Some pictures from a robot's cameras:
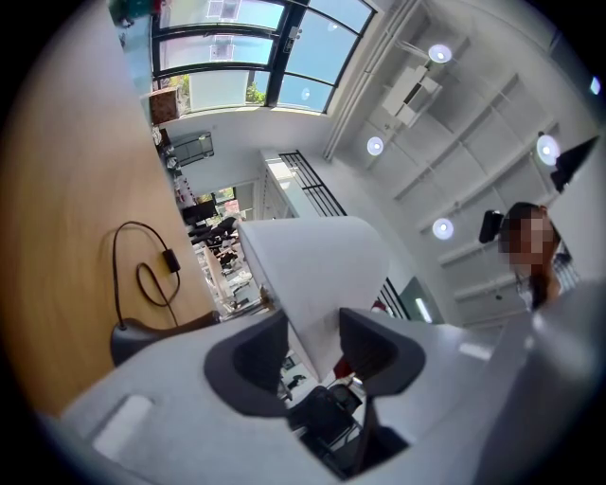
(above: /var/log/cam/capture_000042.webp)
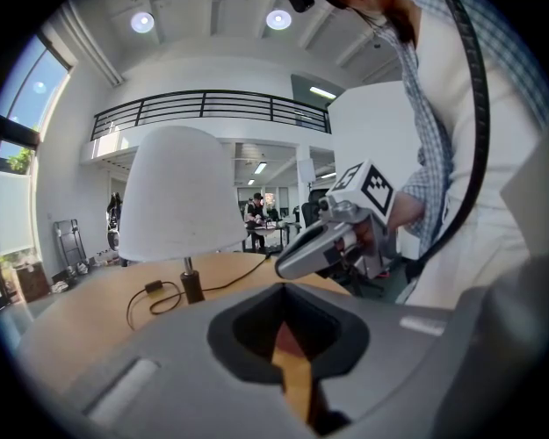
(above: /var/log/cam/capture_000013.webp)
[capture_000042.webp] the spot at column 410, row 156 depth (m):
3.45
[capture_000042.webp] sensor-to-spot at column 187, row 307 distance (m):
0.28
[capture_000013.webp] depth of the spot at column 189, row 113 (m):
1.93
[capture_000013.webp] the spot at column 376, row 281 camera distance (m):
1.21
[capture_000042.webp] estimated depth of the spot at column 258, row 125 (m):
2.75
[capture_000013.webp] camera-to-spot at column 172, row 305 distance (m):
0.25
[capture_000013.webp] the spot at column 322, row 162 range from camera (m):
3.92
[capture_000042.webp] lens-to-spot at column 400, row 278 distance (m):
3.19
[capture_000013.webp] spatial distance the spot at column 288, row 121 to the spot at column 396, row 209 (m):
3.19
